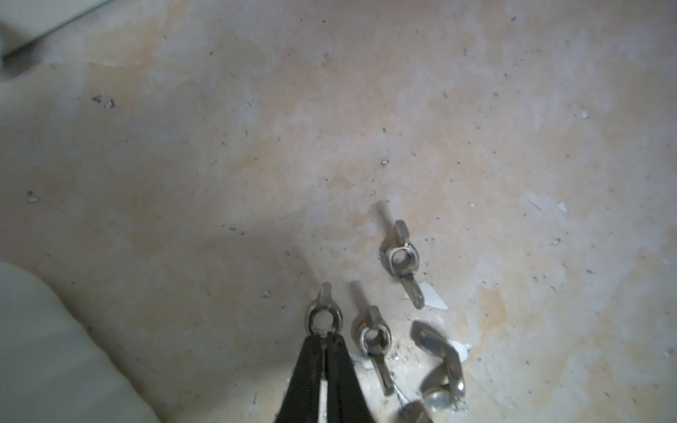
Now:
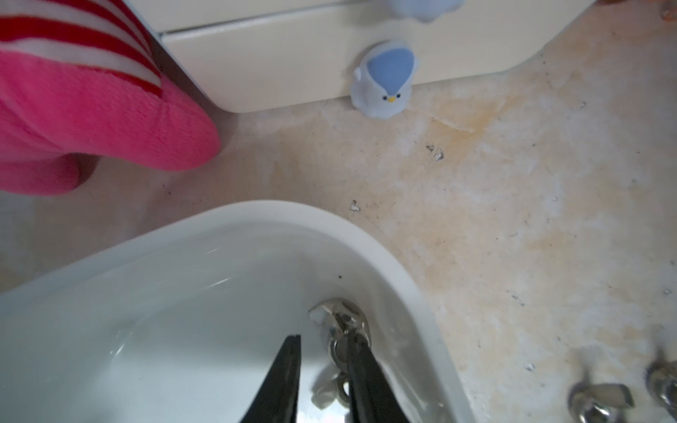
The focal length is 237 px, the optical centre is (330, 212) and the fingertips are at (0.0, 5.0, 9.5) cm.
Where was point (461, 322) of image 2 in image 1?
[183, 277]
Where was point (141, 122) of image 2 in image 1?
out of view
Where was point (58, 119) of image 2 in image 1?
out of view
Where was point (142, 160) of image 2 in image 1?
out of view
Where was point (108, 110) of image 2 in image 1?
out of view
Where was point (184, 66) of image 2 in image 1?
out of view
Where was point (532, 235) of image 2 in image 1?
[234, 155]
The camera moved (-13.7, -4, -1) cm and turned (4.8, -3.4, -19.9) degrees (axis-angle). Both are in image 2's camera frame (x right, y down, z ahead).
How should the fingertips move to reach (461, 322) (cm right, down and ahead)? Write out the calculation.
Same point in image 1: (183, 277)
Lens distortion: small
Corrected for the turn = (183, 277) rotated by (-4.8, 3.4, 19.9) degrees = (183, 244)
Disparity in x = 183 − 461 = -278 px
Pixels from centre = 183 − 330 = -147 px
Depth = (focal length × move right − pixels from centre × move ahead) ÷ disparity = (237 × (-13.7) − (-147) × (-1)) ÷ (-278) = (-3246.9 − 147) ÷ (-278) = -3393.9 ÷ (-278) = 12.2 cm
Right of the camera ≈ 6.8 cm
Down from the camera ≈ 5.3 cm
From the fingertips = (right, down, depth) − fingertips = (6.8, 5.3, 12.2) − (0.0, 5.0, 9.5) = (6.8, 0.3, 2.7) cm
Between the fingers? no
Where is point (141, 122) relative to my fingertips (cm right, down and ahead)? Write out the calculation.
Same point in image 1: out of view, so can't triangulate
Depth ≈ 9.1 cm
Right of the camera ≈ -7.3 cm
Down from the camera ≈ -3.3 cm
From the fingertips = (right, down, depth) − fingertips = (-7.3, -3.3, 9.1) − (0.0, 5.0, 9.5) = (-7.3, -8.3, -0.4) cm
Between the fingers? no
